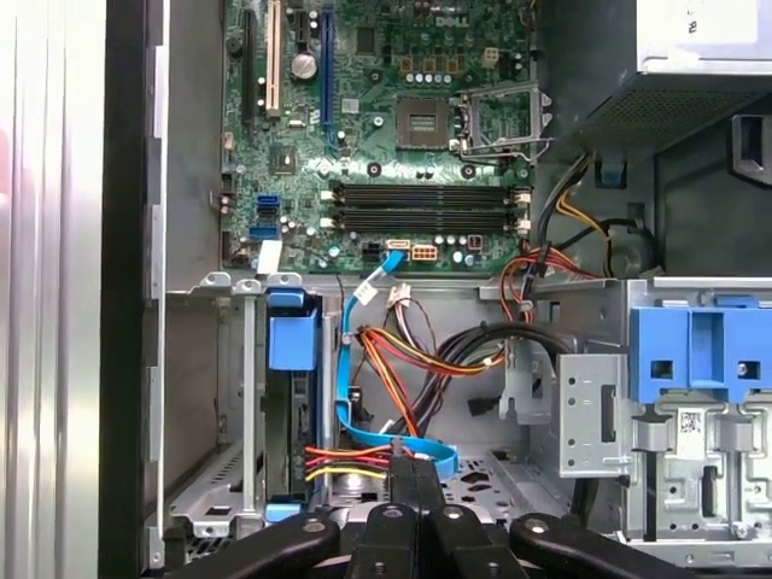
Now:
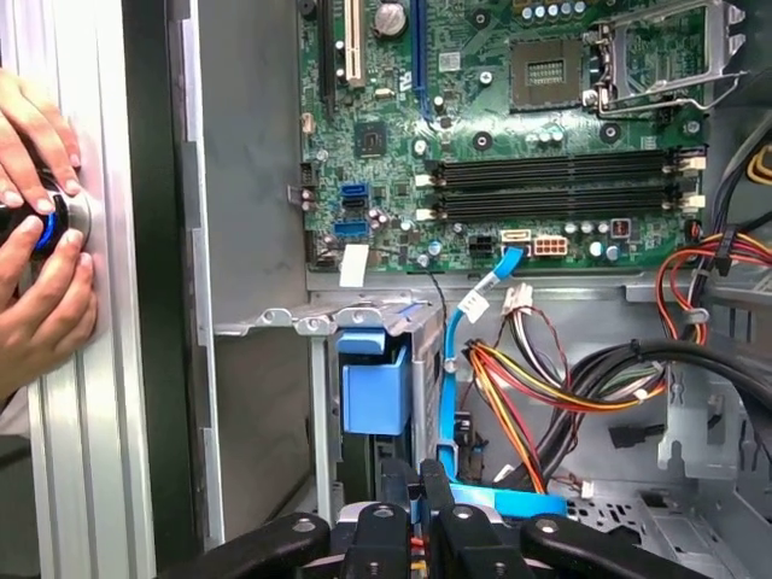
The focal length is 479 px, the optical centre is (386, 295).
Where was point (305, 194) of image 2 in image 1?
[224, 200]
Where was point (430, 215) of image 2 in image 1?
[331, 223]
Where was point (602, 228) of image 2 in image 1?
[462, 241]
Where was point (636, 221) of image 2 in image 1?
[486, 237]
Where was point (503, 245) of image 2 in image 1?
[388, 251]
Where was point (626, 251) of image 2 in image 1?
[479, 260]
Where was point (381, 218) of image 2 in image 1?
[290, 224]
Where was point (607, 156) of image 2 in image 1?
[466, 188]
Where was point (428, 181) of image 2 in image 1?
[331, 196]
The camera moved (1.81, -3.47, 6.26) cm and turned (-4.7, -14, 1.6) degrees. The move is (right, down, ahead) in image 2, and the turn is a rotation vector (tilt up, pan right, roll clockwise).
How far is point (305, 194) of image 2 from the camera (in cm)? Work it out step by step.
Same point in image 1: (224, 200)
Lens distortion: small
With the camera's turn undone = (224, 200) rotated by (4.7, 14, -1.6) degrees = (342, 167)
Disparity in x = 342 − 305 = 37 px
Pixels from centre = 342 − 386 = -44 px
Depth = (focal length × move right − pixels from centre × move ahead) ÷ disparity = (479 × 1.81 − (-44) × 6.26) ÷ 37 = (866.99 − (-275.44)) ÷ 37 = 1142.43 ÷ 37 = 30.9 cm
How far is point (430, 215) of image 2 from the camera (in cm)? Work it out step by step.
Same point in image 1: (331, 223)
Lens distortion: small
With the camera's turn undone = (331, 223) rotated by (4.7, 14, -1.6) degrees = (446, 182)
Disparity in y = 182 − 215 = -33 px
Pixels from centre = 182 − 295 = -113 px
Depth = (focal length × move down − pixels from centre × move ahead) ÷ disparity = (479 × (-3.47) − (-113) × 6.26) ÷ (-33) = (-1662.13 − (-707.38)) ÷ (-33) = -954.75 ÷ (-33) = 28.9 cm
